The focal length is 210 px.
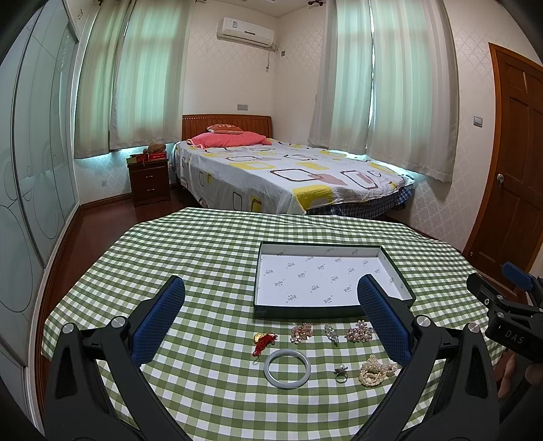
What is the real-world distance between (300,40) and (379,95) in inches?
61.30

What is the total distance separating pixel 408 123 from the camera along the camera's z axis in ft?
4.56

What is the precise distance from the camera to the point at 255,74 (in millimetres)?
2542

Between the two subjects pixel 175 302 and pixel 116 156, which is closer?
pixel 175 302

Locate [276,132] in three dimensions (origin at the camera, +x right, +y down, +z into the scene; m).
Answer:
(0.066, -1.293, 2.972)

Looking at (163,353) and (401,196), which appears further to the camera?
(401,196)

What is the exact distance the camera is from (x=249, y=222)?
2.232 feet

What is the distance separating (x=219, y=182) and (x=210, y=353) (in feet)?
3.65

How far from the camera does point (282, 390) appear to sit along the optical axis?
216mm

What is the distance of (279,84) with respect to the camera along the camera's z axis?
8.707ft

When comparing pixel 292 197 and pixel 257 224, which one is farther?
pixel 292 197

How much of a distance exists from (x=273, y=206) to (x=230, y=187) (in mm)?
376

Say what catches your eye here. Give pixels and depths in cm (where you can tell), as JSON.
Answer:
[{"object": "green checked tablecloth", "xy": [204, 258], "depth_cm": 49.3}, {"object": "nightstand", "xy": [149, 180], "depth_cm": 194.0}, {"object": "pale bangle", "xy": [287, 369]}, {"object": "bed", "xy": [288, 176], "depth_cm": 98.7}, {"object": "shallow open box", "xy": [268, 310], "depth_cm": 33.5}, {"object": "small ring", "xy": [341, 375]}]

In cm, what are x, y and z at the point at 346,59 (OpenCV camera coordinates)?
(79.4, -169.6, 163.9)

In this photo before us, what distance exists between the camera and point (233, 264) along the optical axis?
48.3 cm

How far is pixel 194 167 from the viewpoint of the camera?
1623mm

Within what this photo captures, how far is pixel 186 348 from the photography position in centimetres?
26.7

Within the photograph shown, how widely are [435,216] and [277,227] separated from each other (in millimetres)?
1659
